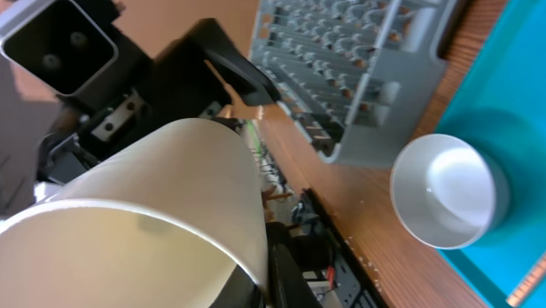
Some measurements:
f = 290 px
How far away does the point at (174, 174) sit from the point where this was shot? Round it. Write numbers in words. Seven centimetres
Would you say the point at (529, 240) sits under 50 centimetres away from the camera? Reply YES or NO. YES
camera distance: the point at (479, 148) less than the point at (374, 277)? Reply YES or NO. YES
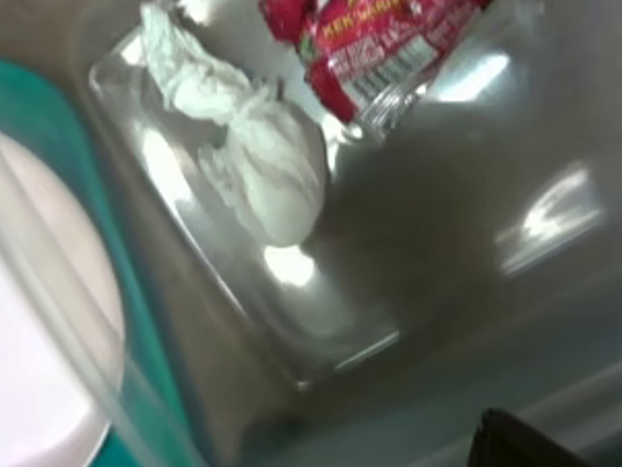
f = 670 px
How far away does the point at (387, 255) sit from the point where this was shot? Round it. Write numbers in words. Twenty-six centimetres
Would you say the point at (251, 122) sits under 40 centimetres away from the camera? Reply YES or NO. YES
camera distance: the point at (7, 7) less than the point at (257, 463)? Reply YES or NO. YES
